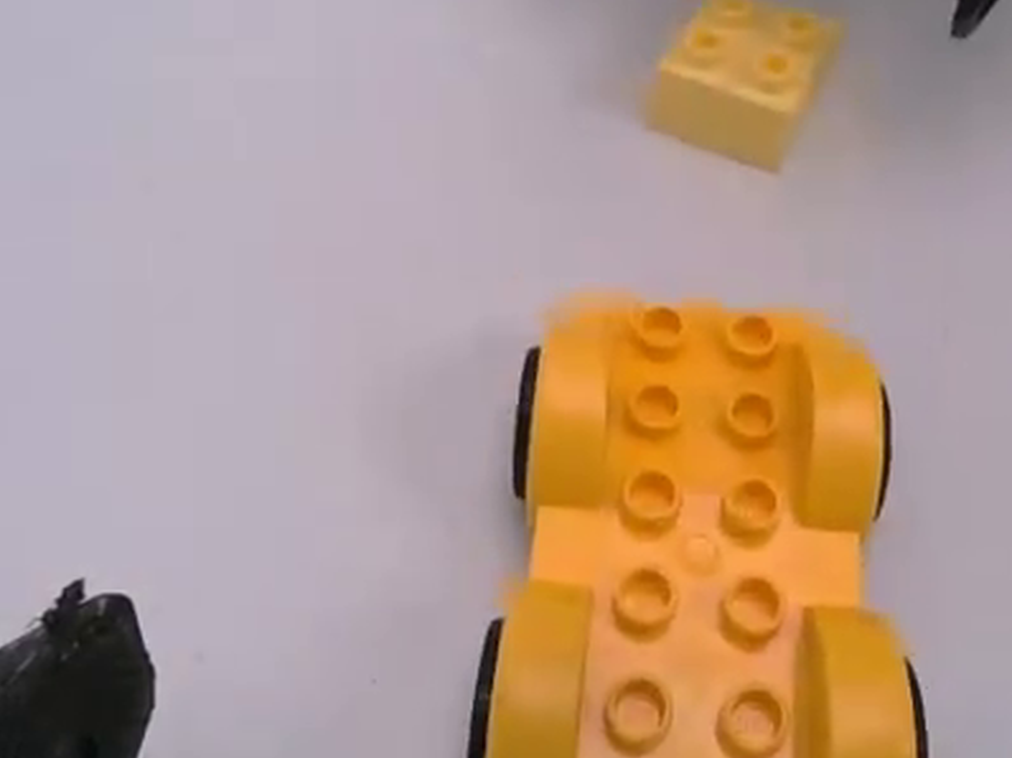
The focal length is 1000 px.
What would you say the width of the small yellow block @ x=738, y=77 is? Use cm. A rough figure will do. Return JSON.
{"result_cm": 3}
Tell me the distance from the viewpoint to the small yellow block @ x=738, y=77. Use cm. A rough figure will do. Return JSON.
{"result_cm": 22}
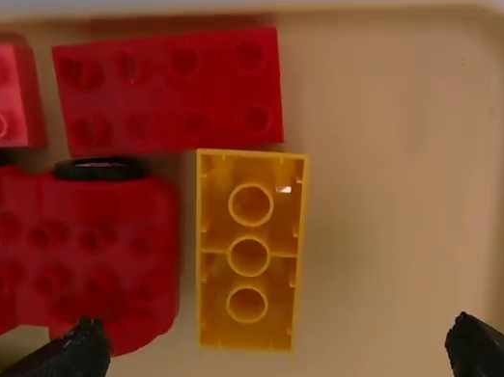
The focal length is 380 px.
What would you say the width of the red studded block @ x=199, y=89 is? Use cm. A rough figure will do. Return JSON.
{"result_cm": 3}
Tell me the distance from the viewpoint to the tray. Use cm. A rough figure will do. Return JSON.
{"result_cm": 12}
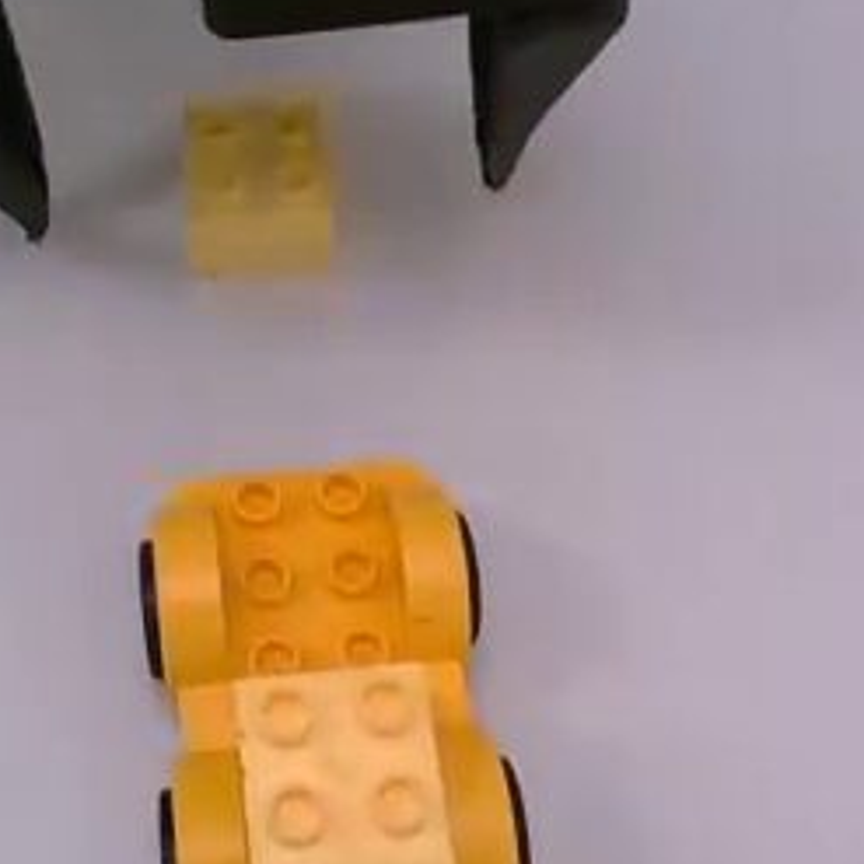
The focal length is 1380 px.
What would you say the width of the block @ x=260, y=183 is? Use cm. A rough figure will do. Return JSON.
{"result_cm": 3}
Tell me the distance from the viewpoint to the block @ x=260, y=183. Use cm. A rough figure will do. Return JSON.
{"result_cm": 30}
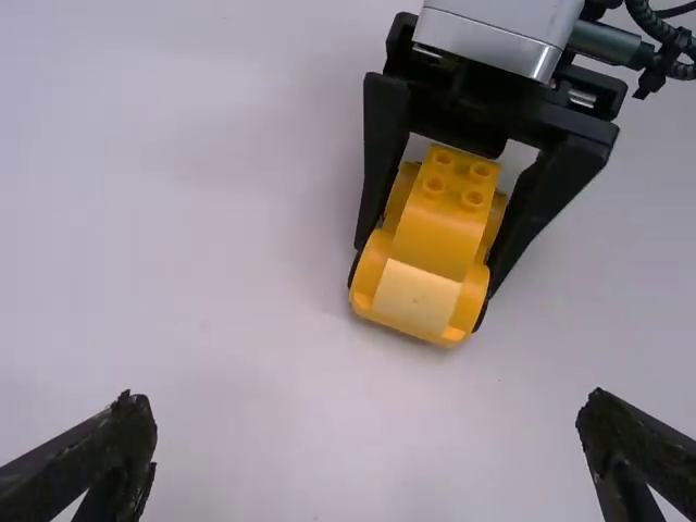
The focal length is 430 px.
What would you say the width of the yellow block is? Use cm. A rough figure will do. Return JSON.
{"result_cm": 5}
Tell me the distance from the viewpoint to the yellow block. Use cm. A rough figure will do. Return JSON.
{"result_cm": 17}
